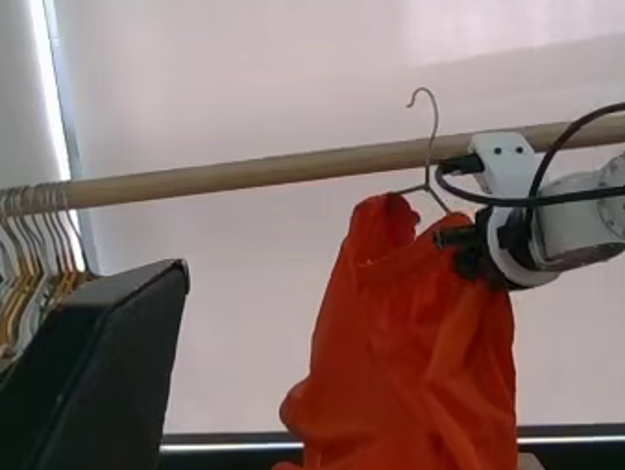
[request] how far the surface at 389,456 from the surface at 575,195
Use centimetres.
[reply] roughly 28.6 cm
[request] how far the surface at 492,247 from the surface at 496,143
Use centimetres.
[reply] roughly 8.2 cm
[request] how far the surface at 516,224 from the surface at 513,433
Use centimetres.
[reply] roughly 17.5 cm
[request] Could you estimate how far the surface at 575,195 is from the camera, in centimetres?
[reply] roughly 45.5 cm
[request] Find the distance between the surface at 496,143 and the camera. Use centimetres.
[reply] roughly 55.0 cm
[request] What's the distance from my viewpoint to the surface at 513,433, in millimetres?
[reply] roughly 569 mm
